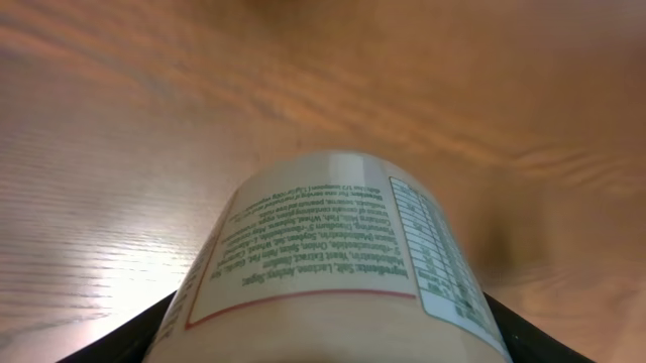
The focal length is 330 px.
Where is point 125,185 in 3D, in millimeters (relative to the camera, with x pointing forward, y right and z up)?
(236, -145, -2)

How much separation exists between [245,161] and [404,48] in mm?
173

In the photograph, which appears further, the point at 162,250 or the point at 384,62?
the point at 384,62

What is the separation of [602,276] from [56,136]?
30.38 inches

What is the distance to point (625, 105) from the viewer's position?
44.4 cm

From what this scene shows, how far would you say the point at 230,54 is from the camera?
24.1 centimetres

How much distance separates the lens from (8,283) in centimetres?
22.4

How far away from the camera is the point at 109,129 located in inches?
8.80

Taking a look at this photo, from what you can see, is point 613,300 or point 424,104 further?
point 613,300

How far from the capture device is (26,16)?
19.2 cm

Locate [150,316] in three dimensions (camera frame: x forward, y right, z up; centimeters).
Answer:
(7.1, -3.8, -2.9)

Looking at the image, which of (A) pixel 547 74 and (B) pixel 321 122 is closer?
(B) pixel 321 122

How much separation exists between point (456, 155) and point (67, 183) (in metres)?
0.345

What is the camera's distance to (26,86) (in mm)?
200

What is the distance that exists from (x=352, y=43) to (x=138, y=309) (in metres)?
0.281

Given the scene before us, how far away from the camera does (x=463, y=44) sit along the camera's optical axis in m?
0.317

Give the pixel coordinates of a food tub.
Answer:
[333,253]

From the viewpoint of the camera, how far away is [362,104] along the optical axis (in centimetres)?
29.3
